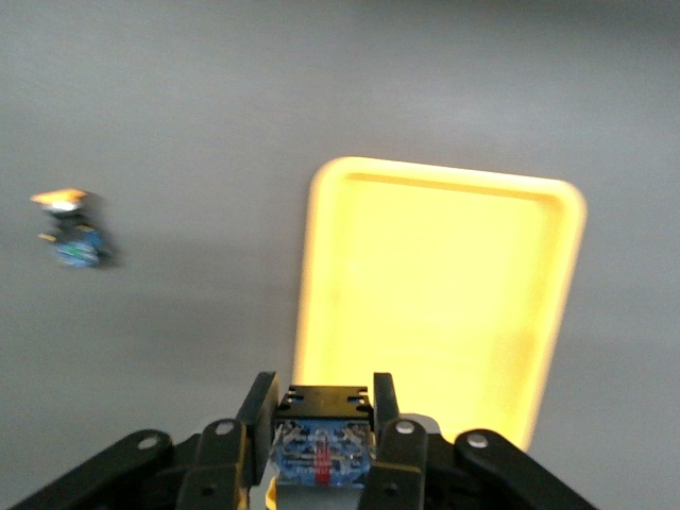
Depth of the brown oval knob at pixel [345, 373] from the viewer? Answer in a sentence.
No brown oval knob in view, so I can't say.
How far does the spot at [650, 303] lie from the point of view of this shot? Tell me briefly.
Around 458 millimetres.
